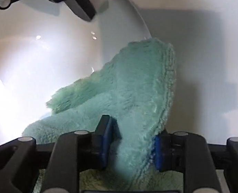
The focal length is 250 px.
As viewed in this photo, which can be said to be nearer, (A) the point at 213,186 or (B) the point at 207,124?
(A) the point at 213,186

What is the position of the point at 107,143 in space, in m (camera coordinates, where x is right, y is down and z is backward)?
(-0.005, 0.020, -0.106)

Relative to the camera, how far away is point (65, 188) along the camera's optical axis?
63 millimetres

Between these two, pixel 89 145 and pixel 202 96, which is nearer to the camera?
pixel 89 145

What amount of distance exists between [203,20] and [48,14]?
152 millimetres

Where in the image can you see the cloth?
[124,92]

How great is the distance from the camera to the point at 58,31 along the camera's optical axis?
0.217 metres

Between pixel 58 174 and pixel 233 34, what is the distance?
0.767 feet

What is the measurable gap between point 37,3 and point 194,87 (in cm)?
16.2

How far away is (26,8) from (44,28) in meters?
0.025

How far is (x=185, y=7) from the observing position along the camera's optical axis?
0.242 metres

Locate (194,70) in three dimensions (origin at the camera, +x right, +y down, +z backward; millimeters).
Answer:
(72, -24, -234)

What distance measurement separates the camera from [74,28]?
214 mm

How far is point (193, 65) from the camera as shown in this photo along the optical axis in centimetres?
23.4

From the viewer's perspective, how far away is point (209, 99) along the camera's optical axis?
0.758 feet

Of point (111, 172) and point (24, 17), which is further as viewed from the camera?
point (24, 17)

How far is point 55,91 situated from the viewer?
0.218 meters

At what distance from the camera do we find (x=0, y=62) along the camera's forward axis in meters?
0.217
